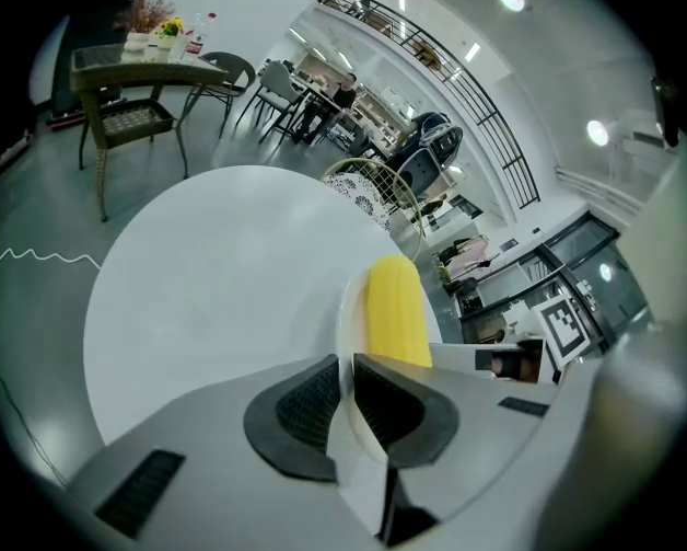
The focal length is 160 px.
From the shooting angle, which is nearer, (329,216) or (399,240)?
(329,216)

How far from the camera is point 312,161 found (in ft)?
6.459

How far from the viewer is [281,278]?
0.505 ft

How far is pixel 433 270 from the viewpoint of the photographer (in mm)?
3859

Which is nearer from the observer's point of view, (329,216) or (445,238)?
(329,216)

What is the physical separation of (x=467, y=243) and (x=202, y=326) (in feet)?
16.503

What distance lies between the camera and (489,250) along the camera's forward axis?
11.545 feet

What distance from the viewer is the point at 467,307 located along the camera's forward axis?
370.8cm

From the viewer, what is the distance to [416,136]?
3.347 feet

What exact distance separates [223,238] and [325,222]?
14.9 cm

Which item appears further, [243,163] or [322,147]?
[322,147]

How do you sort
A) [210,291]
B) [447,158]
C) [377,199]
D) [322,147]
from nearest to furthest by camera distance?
[210,291] → [377,199] → [447,158] → [322,147]

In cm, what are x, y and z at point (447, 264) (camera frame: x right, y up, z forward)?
(283.0, 30.1, 405.7)

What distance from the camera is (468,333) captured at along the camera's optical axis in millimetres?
3229

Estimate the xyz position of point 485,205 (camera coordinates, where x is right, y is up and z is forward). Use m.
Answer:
(4.325, 2.151, 3.935)

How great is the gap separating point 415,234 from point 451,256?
117.0 centimetres

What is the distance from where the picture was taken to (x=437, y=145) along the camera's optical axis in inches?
36.97

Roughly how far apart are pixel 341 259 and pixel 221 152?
5.190 ft

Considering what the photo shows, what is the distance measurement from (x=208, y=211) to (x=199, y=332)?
0.346ft

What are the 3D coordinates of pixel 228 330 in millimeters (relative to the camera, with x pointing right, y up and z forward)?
(-81, -38, 99)

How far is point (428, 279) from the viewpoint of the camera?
10.468 feet

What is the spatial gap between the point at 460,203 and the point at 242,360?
636.7 cm

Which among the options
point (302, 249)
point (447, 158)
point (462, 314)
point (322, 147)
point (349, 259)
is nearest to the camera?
point (302, 249)
